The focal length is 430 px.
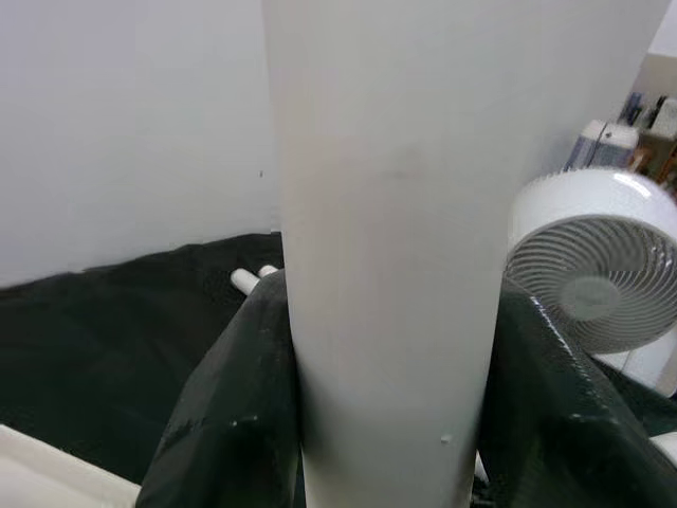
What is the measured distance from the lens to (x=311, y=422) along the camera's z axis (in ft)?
0.23

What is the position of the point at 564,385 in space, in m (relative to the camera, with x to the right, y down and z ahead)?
(0.029, 0.017, 0.056)

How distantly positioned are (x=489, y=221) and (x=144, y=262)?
55.8 cm

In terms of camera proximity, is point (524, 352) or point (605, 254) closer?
point (524, 352)

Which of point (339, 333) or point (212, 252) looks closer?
point (339, 333)

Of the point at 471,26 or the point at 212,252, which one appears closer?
the point at 471,26

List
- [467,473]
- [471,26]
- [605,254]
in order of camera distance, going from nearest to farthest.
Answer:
[471,26], [467,473], [605,254]

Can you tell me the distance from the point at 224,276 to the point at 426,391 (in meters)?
0.56

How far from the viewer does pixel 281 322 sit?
6.8cm

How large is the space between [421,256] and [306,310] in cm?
1.8

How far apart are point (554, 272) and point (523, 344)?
1.959 feet

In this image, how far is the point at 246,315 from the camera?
6.8 cm

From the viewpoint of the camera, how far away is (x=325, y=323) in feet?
0.20

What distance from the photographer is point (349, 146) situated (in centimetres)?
5.5

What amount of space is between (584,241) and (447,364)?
1.871ft

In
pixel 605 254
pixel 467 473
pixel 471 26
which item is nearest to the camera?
pixel 471 26

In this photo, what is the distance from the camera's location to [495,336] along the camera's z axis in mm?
67

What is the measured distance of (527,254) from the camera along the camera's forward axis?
58.6 cm

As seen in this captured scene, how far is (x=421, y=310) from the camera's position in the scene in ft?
0.19

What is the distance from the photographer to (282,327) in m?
0.07

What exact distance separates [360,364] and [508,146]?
0.04m

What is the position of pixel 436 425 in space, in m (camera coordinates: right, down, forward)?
(0.014, 0.026, 0.064)

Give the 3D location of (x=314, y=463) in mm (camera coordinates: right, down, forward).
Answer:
(-4, 35, 71)
